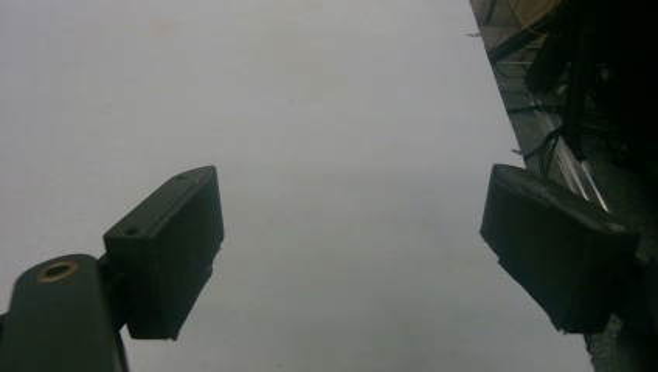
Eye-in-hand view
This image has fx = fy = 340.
Operator: How far back from the lens is the spot at pixel column 474, row 306 in centimetres?
Robot: 14.0
Operator: What distance is the spot at pixel column 380, row 315 from the camera at in centimetres?
Robot: 13.8
Operator: Could you estimate how far the spot at pixel column 287, row 137 is from the camera in centimetres?
Robot: 19.6
Operator: Could you estimate how far the spot at pixel column 380, row 295 is from the camera in centimetres?
Robot: 14.2
Operator: Estimate depth: the spot at pixel column 587, row 306. Measure in centimetres.
Robot: 7.1
Operator: I want to know how far the spot at pixel column 245, row 48 is from the camera. Measure in centimetres.
Robot: 25.0
